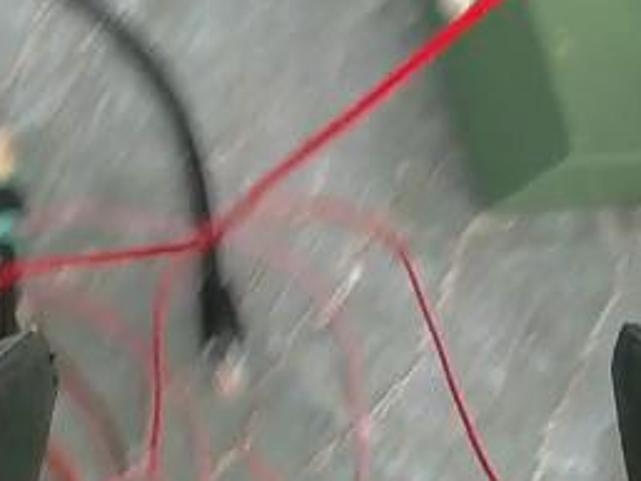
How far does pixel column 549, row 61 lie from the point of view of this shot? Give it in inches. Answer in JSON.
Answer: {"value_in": 15.0}
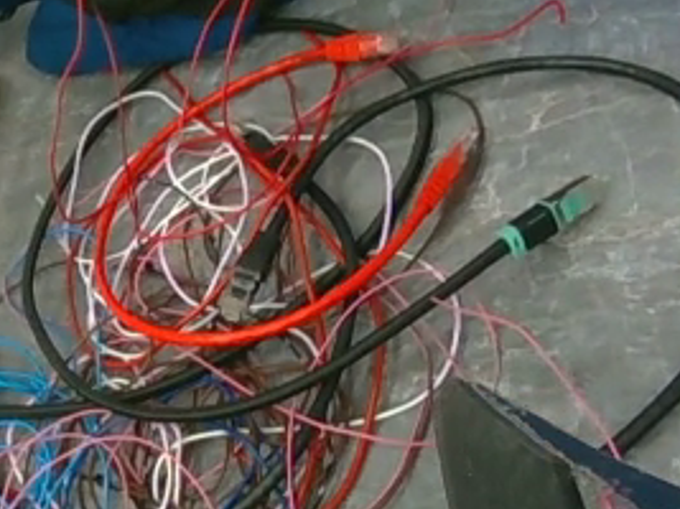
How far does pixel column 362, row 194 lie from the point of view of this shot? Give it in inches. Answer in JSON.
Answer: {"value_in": 18.3}
